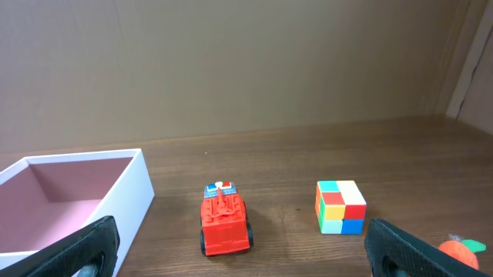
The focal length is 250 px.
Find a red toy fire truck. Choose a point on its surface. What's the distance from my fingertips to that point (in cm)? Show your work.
Where the fingertips would meet: pixel (243, 229), depth ≈ 9.5 cm
Red toy fire truck: pixel (226, 235), depth ≈ 27.3 cm
Ahead = object depth − fingertip depth = 27.3 − 9.5 = 17.8 cm
Right of the fingertips ≈ -1.9 cm
Down from the fingertips ≈ 7.3 cm
Total distance = √(ahead² + right² + down²) = √(17.8² + (-1.9)² + 7.3²) = 19.3 cm
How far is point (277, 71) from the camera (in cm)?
57.7
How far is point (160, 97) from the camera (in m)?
0.590
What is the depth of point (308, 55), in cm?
56.4
